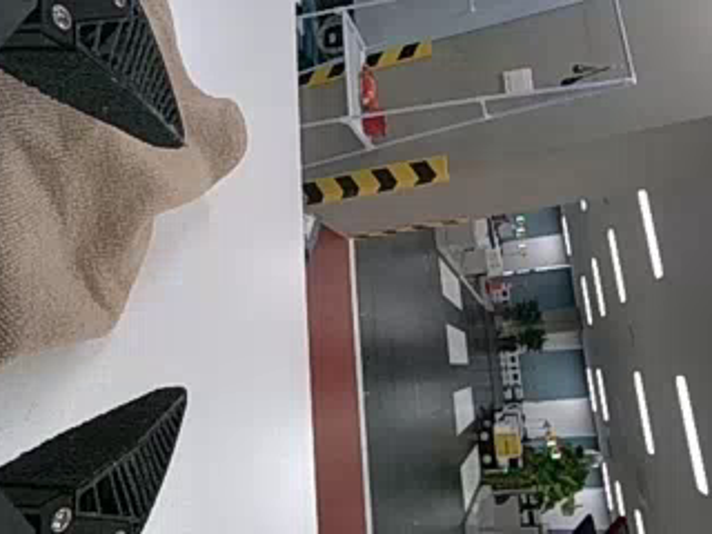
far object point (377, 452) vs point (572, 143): point (377, 452)
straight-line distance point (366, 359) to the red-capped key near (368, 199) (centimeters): no red-capped key in this image
